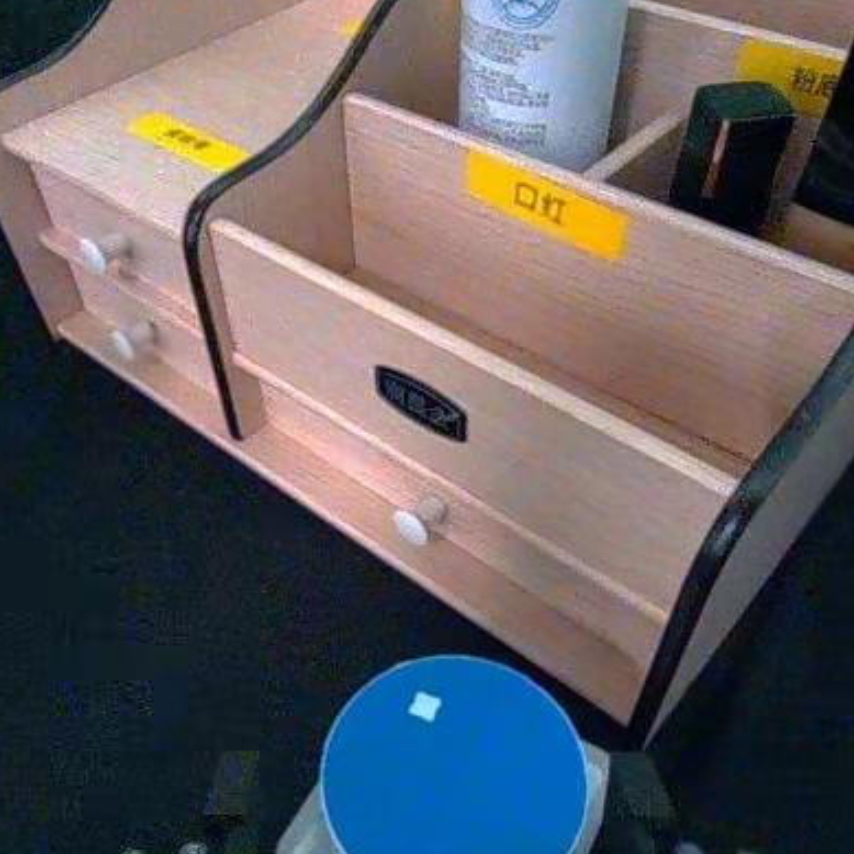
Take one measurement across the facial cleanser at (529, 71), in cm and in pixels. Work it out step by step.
Real size: about 4.3 cm
Edges: (459, 68), (617, 75)
Apparent size = sqrt((617 - 459)^2 + (75 - 68)^2) = 158 px
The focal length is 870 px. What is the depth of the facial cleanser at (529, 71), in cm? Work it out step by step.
Distance = focal length * real size / apparent size = 870 * 4.3 / 158 = 23.7 cm
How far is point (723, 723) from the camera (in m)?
0.233
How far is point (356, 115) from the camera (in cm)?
25.6
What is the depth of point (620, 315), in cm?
23.5
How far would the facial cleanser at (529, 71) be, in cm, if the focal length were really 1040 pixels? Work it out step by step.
Distance = focal length * real size / apparent size = 1040 * 4.3 / 158 = 28.3 cm
